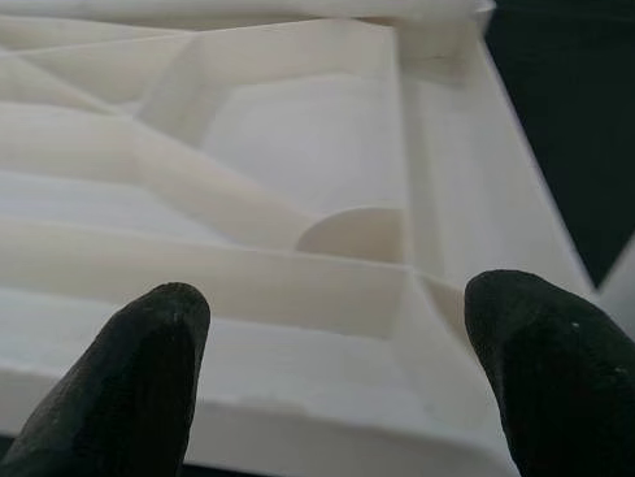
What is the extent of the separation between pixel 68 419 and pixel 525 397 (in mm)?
63

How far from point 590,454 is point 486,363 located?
29mm

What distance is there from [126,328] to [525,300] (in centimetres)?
6.1

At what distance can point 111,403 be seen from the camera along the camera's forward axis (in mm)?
64

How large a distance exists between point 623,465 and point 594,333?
1.7cm

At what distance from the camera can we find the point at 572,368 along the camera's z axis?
0.070 m

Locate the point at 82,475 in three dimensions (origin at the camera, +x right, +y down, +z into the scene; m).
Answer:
(-0.025, 0.025, 0.057)

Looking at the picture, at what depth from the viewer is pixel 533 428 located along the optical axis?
0.258 ft

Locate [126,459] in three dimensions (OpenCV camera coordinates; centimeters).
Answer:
(-2.2, 2.6, 6.3)

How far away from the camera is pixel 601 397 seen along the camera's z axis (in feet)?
0.216

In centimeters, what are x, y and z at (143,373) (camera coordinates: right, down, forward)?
(-2.3, 1.8, 7.1)

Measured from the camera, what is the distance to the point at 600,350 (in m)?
0.069

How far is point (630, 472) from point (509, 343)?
0.027 metres

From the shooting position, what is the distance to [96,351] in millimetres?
72

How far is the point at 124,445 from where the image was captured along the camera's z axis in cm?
6.3

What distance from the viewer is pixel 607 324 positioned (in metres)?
0.074

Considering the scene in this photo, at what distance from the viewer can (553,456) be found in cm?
7.4
